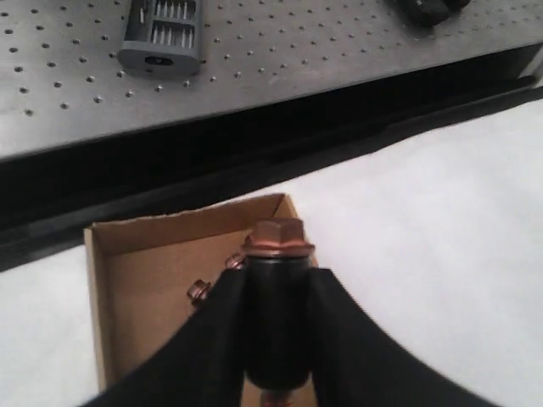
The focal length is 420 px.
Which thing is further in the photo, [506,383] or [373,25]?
[373,25]

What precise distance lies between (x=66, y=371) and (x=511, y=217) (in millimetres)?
418

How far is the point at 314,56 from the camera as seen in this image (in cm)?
42.5

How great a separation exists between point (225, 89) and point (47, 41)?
15.4 centimetres

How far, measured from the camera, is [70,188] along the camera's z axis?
1.122ft

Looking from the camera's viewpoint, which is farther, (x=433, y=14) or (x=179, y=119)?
(x=433, y=14)

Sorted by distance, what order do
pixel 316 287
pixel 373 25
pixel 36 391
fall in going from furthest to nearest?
pixel 373 25, pixel 36 391, pixel 316 287

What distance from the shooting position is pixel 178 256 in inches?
13.18

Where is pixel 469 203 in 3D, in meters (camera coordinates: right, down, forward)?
(0.201, 0.018, 0.430)

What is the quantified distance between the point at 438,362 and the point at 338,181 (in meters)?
0.177

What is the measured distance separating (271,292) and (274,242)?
1.3 centimetres

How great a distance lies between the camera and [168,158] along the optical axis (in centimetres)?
37.1

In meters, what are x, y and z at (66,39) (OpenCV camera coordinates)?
(-0.178, -0.127, 0.366)

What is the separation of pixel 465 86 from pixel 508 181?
0.495ft

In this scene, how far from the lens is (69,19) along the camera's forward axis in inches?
15.00

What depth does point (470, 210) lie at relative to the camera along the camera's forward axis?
42.4 cm

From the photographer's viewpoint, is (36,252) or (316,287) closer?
(316,287)

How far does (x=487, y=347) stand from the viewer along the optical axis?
349 millimetres

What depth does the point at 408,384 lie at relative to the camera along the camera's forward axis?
65 millimetres

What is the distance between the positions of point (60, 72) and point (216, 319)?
32.6cm

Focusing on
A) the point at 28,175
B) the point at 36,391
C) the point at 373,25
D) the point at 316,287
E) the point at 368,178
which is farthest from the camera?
the point at 373,25

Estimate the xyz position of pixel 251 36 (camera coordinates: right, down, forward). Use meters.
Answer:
(-0.021, -0.150, 0.422)

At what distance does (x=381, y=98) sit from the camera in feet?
1.543
